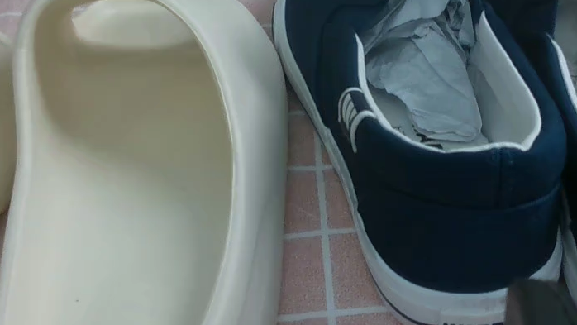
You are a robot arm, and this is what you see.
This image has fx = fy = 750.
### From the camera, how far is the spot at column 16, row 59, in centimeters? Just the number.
29.5

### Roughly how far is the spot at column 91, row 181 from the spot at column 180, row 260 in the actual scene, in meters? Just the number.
0.057

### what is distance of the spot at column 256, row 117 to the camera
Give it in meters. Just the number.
0.300

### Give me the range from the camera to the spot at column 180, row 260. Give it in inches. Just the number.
10.8

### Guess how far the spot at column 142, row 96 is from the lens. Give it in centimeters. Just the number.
35.2

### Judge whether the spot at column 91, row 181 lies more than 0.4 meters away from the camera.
No.

